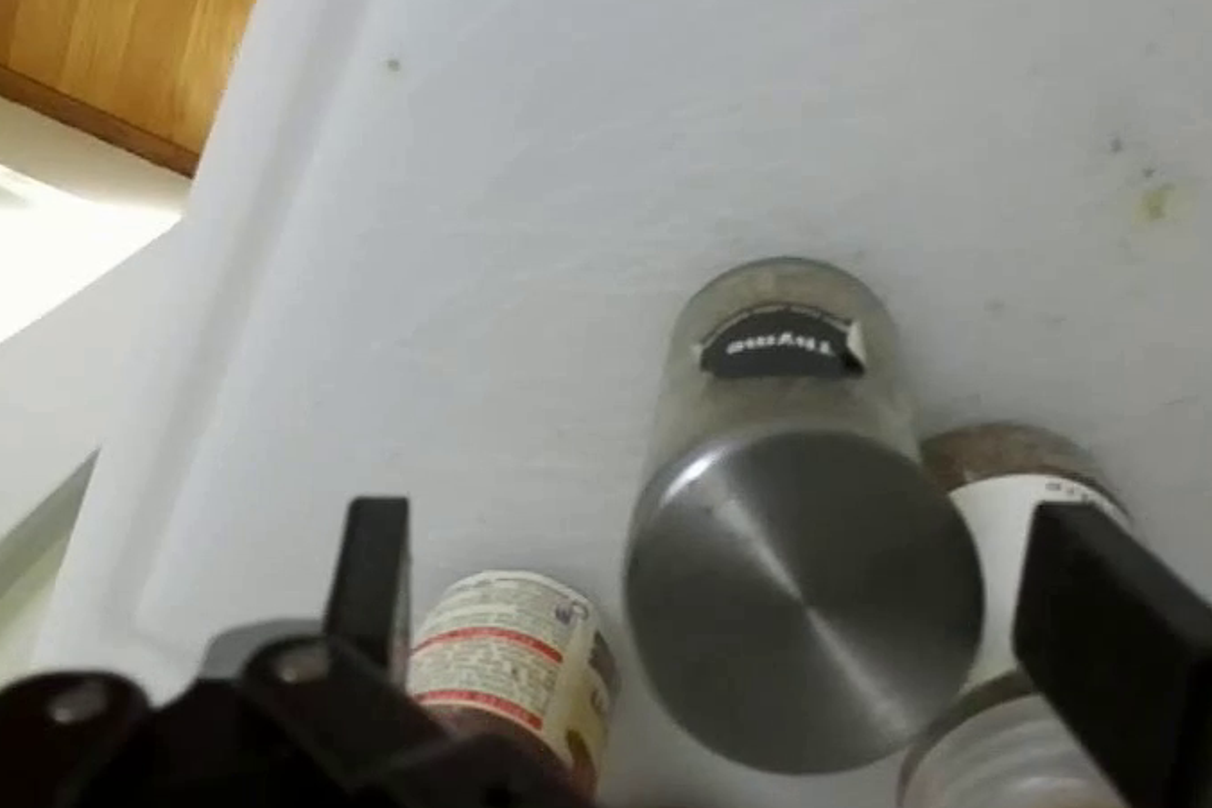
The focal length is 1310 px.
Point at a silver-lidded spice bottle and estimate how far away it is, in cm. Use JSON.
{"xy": [804, 583], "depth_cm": 16.1}
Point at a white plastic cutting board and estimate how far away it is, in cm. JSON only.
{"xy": [1107, 49], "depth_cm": 21.6}
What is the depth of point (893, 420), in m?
0.177
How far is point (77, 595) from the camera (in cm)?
31.9
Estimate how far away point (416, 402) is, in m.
0.273
